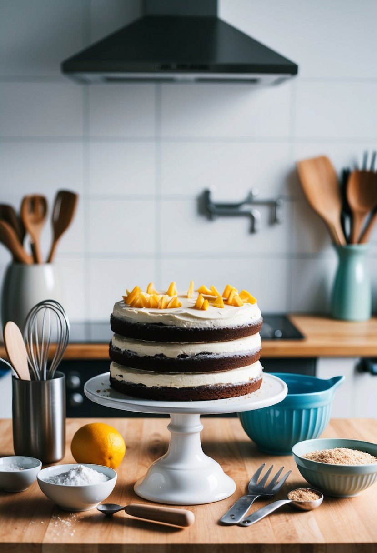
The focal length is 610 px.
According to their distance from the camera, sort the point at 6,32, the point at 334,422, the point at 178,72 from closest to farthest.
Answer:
the point at 334,422, the point at 178,72, the point at 6,32

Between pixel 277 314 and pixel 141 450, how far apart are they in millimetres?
1452

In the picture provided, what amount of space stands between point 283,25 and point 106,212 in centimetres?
106

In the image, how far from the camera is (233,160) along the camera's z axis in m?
2.57

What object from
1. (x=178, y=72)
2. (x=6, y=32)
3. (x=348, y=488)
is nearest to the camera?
(x=348, y=488)

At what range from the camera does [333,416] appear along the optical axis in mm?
2129

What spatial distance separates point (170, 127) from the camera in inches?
99.9

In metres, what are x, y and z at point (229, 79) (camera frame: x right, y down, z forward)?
(0.16, -0.76, 2.34)

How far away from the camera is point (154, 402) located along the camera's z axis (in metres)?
1.03

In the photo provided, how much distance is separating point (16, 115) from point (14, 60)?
22 centimetres

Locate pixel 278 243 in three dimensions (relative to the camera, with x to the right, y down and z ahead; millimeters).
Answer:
(385, -142, 2609)

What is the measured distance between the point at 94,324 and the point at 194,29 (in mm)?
1216

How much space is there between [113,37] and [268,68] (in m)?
0.56

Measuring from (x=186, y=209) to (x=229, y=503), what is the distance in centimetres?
170

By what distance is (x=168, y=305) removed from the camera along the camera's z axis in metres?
1.11

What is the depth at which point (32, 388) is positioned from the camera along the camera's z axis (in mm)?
1172

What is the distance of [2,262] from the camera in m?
2.59

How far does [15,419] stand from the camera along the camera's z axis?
119cm

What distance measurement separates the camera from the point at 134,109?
2.52 metres

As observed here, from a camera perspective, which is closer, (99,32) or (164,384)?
(164,384)

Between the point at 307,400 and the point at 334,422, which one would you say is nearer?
the point at 307,400

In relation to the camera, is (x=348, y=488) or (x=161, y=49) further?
(x=161, y=49)

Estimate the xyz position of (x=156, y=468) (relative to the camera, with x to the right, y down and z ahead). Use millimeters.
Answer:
(-57, 343, 1088)
